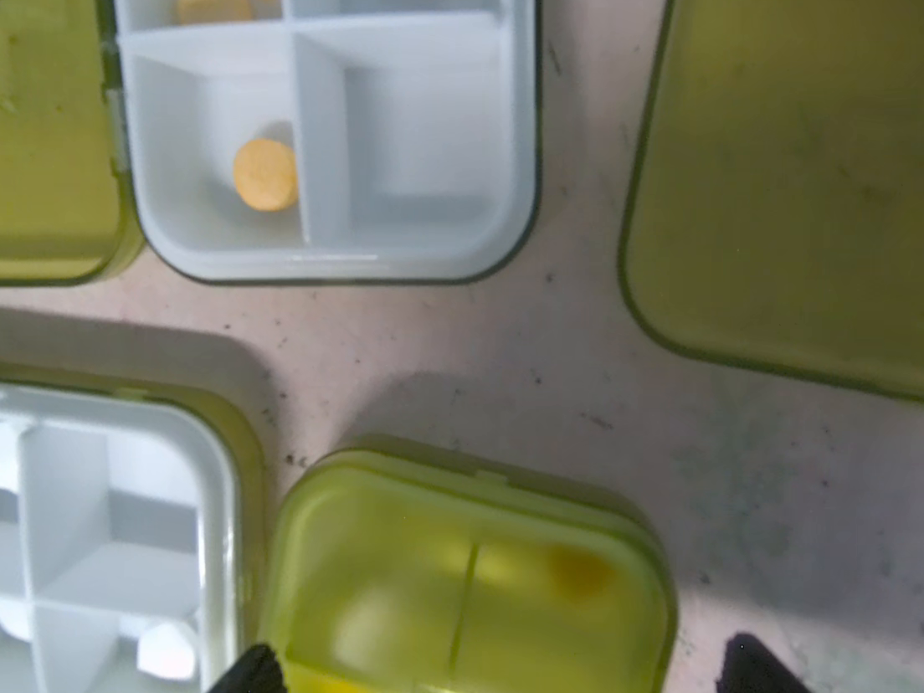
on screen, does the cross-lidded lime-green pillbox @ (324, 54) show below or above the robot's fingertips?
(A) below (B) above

B

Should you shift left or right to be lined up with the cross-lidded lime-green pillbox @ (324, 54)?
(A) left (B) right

A

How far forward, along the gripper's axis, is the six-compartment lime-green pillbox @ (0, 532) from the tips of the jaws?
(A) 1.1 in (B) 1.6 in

A

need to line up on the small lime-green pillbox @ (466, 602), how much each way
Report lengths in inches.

Left: 0.2 in, up: 0.2 in.

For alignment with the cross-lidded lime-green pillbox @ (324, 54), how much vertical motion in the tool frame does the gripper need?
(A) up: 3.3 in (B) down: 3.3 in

A

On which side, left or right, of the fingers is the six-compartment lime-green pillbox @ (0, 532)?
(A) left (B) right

A

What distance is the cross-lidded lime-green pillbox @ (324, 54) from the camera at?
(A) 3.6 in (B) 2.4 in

A

